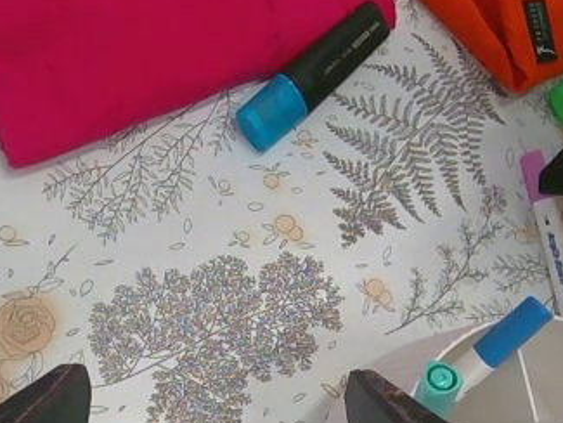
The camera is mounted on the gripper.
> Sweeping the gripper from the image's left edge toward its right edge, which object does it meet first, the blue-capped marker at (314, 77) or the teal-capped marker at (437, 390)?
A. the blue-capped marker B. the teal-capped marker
A. the blue-capped marker
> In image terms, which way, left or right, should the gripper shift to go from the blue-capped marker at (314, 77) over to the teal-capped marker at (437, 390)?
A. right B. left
A. right
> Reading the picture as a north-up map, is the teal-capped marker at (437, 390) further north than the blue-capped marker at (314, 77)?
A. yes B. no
B. no
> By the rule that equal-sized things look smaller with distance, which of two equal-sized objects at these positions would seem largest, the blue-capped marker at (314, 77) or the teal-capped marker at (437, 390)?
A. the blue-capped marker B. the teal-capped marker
B. the teal-capped marker
